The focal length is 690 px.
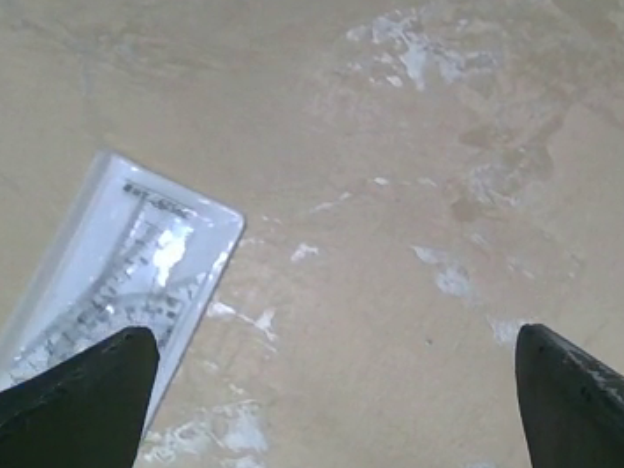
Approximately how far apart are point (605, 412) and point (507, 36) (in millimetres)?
290

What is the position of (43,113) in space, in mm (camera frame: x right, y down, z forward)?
(-135, -61, 356)

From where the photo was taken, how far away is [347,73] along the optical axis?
0.348 meters

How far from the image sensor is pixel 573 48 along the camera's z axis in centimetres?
34.1

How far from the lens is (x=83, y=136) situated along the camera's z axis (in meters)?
0.352

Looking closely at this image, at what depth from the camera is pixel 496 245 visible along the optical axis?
0.328 m

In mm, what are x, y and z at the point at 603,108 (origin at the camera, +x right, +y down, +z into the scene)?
(148, -64, 335)

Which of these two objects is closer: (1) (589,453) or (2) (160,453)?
(1) (589,453)

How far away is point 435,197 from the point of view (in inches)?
13.14

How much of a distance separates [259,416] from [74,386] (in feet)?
0.730

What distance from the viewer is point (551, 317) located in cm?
32.0

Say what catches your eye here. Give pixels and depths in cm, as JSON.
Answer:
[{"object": "pale credit card", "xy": [116, 282], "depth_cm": 33.6}]

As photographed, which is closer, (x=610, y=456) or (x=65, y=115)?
(x=610, y=456)

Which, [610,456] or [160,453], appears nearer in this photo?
[610,456]

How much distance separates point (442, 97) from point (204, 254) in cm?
14.1

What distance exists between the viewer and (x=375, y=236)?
333mm

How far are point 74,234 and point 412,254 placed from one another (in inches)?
6.47

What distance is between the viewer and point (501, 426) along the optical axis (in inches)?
12.35
